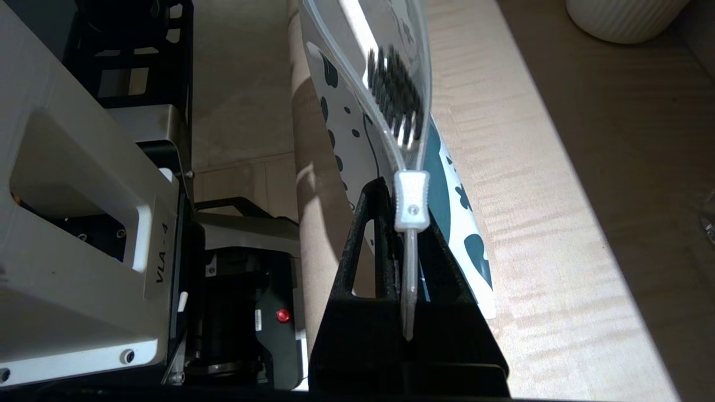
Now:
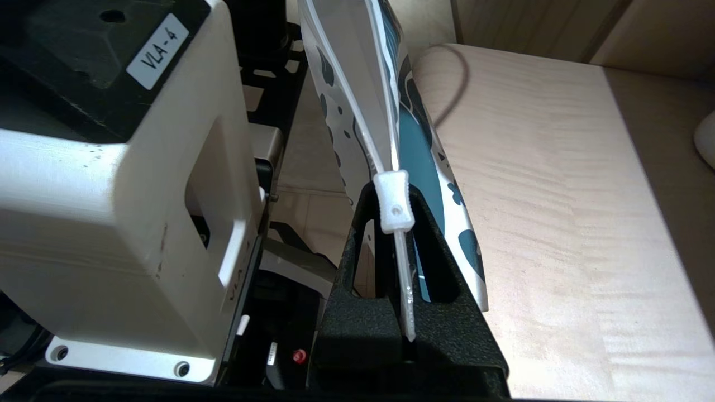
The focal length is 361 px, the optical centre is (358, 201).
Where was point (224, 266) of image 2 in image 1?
[137, 253]
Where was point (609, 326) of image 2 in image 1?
[489, 209]
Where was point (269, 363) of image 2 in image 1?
[257, 329]
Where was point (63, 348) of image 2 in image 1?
[6, 370]
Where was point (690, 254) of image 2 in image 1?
[565, 121]
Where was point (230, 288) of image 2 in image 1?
[152, 271]
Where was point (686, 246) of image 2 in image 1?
[562, 115]
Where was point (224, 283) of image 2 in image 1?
[140, 269]
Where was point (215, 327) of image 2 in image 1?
[146, 312]
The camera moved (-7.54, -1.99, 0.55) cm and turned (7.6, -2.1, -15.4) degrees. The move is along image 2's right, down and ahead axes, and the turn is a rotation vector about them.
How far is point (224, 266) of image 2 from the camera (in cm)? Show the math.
Same point in image 1: (137, 253)
Lens distortion: small
Without the rotation = (137, 253) rotated by (-7.6, 2.1, 15.4) degrees = (139, 241)
Disparity in x = 139 - 224 = -85 px
Pixels from centre = 139 - 358 = -219 px
Depth = (focal length · move right - pixels from centre · move ahead) / disparity = (361 · (-7.54) - (-219) · 0.55) / (-85) = (-2721.94 - (-120.45)) / (-85) = -2601.49 / (-85) = 30.6 cm
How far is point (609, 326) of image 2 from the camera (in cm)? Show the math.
Same point in image 1: (489, 209)
Lens distortion: small
Without the rotation = (489, 209) rotated by (-7.6, 2.1, 15.4) degrees = (493, 295)
Disparity in x = 493 - 609 = -116 px
Pixels from centre = 493 - 358 = 135 px
Depth = (focal length · move right - pixels from centre · move ahead) / disparity = (361 · (-7.54) - 135 · 0.55) / (-116) = (-2721.94 - 74.25) / (-116) = -2796.19 / (-116) = 24.1 cm
